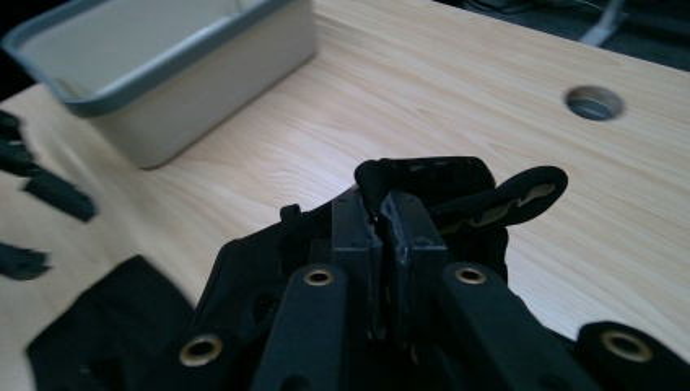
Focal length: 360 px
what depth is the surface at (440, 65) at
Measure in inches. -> approximately 15.2 in
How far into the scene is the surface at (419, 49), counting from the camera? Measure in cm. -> approximately 40.7 cm
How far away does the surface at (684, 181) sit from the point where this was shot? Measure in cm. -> approximately 26.9 cm
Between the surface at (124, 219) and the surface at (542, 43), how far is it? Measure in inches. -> approximately 18.2 in
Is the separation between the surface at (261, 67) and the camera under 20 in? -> yes
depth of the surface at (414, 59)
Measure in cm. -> approximately 39.7 cm
